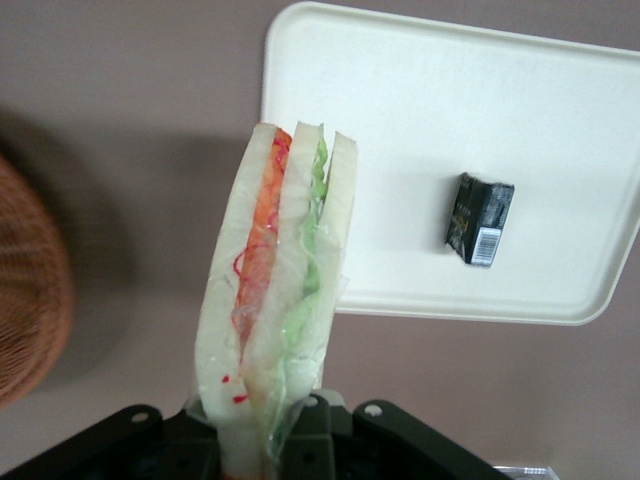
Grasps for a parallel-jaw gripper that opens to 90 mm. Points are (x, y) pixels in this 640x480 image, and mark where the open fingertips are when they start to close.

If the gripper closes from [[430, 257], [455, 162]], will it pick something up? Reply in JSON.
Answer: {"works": false, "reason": "misses"}

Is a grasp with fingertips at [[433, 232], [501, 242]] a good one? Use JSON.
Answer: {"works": true}

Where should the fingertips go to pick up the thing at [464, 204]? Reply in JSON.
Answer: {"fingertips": [[459, 262], [490, 169]]}

